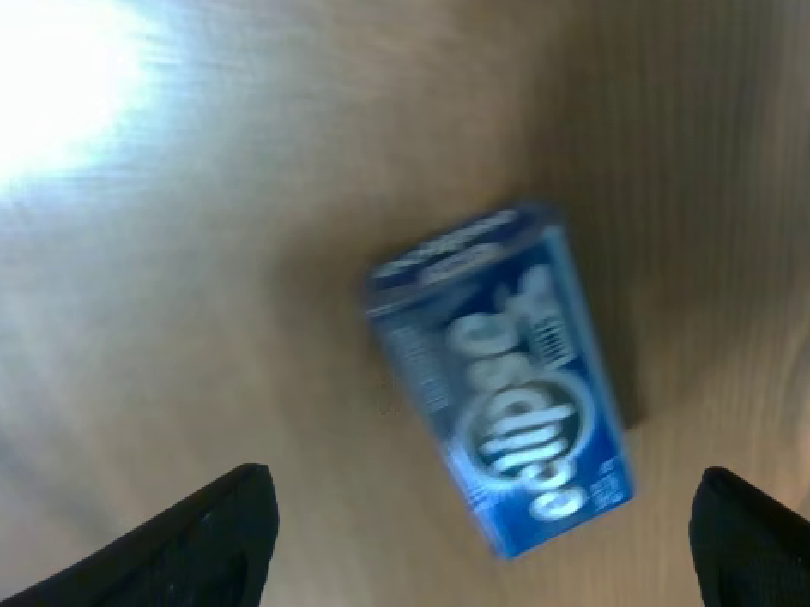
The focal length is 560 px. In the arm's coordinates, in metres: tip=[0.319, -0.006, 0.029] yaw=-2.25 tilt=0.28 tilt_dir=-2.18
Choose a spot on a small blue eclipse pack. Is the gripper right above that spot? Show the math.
Small blue eclipse pack: pixel (477, 304)
Spot straight below the gripper: (448, 428)
Offset right in the picture ≈ 0.006 m
Offset up in the picture ≈ 0.027 m
Picture right, in the arm's axes = (cos(yaw), sin(yaw)) = (cos(-2.25), sin(-2.25)) = (-0.628, -0.778)
Picture up, in the arm's axes = (-sin(yaw), cos(yaw)) = (0.778, -0.628)
Move = offset right · picture right + offset up · picture up = 0.006 · (-0.628, -0.778) + 0.027 · (0.778, -0.628) = (0.017, -0.022) m
Target = tip + move = (0.319, -0.006) + (0.017, -0.022) = (0.336, -0.028) m
Distance to move = √(0.017² + (-0.022)²) = 0.028 m
Lined up (within 0.02 m)? 0.028 ≥ 0.02, so no
